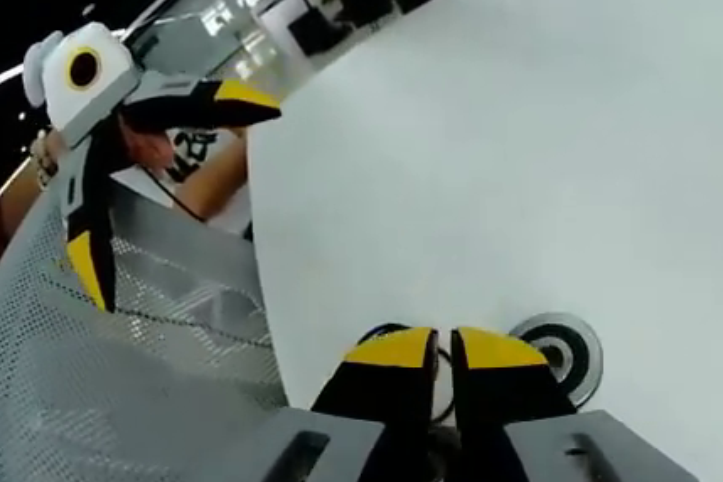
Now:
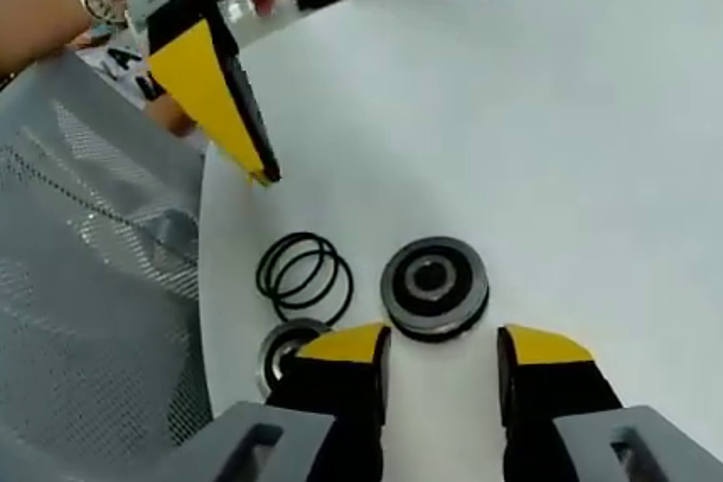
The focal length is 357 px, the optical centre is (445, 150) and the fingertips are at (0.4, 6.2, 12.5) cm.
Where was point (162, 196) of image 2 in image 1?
[206, 285]
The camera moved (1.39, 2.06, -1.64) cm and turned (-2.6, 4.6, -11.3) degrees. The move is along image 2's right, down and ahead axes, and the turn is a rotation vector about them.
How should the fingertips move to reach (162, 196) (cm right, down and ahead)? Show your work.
Match in image 1: (206, 285)
Lens distortion: too large to triangulate
Depth ≈ 21.7 cm
Right of the camera ≈ -22.5 cm
Down from the camera ≈ 3.7 cm
From the fingertips = (right, down, depth) - fingertips = (-22.5, 3.7, 21.7) - (0.4, 6.2, 12.5) = (-22.9, -2.5, 9.2) cm
Would closing now pinch that exact spot? no
